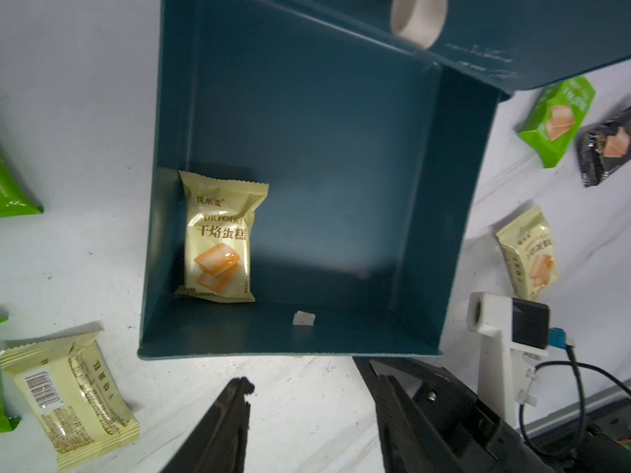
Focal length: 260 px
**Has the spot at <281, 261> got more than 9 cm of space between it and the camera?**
Yes.

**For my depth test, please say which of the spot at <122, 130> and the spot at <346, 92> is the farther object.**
The spot at <346, 92>.

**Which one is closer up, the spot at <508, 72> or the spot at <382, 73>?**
The spot at <508, 72>.

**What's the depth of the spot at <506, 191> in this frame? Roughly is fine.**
Around 26 cm.

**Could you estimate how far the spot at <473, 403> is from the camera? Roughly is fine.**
Around 20 cm.

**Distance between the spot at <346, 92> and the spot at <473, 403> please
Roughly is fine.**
Around 23 cm.

